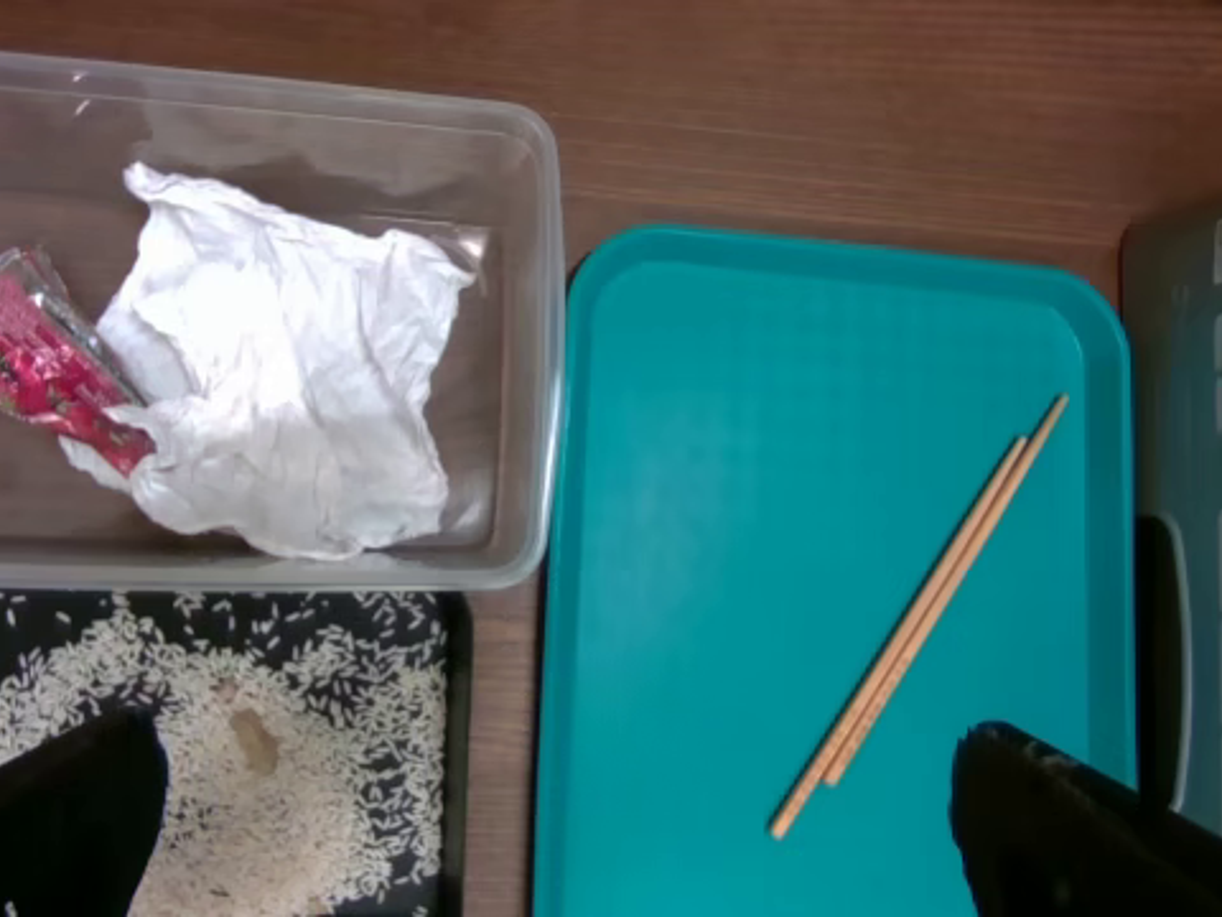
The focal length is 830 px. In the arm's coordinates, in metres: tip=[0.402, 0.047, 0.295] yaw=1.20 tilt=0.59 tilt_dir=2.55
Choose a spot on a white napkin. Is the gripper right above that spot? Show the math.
White napkin: pixel (273, 327)
Spot straight below the gripper: (464, 608)
Offset right in the picture ~ -0.090 m
Offset up in the picture ~ 0.125 m
Picture right, in the arm's axes = (cos(yaw), sin(yaw)) = (cos(1.20), sin(1.20)) = (0.362, 0.932)
Picture up, in the arm's axes = (-sin(yaw), cos(yaw)) = (-0.932, 0.362)
Move = offset right * picture right + offset up * picture up = -0.090 * (0.362, 0.932) + 0.125 * (-0.932, 0.362) = (-0.149, -0.039) m
New position = tip + move = (0.402, 0.047) + (-0.149, -0.039) = (0.253, 0.008) m
Length of the move = sqrt((-0.149)**2 + (-0.039)**2) = 0.154 m
Lined up (within 0.02 m)? 0.154 >= 0.02, so no
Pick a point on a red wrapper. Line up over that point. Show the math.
Red wrapper: pixel (14, 340)
Spot straight below the gripper: (464, 608)
Offset right in the picture ~ -0.192 m
Offset up in the picture ~ 0.111 m
Picture right, in the arm's axes = (cos(yaw), sin(yaw)) = (cos(1.20), sin(1.20)) = (0.362, 0.932)
Picture up, in the arm's axes = (-sin(yaw), cos(yaw)) = (-0.932, 0.362)
Move = offset right * picture right + offset up * picture up = -0.192 * (0.362, 0.932) + 0.111 * (-0.932, 0.362) = (-0.173, -0.139) m
New position = tip + move = (0.402, 0.047) + (-0.173, -0.139) = (0.229, -0.092) m
Length of the move = sqrt((-0.173)**2 + (-0.139)**2) = 0.222 m
Lined up before the move (within 0.02 m)? 0.222 >= 0.02, so no
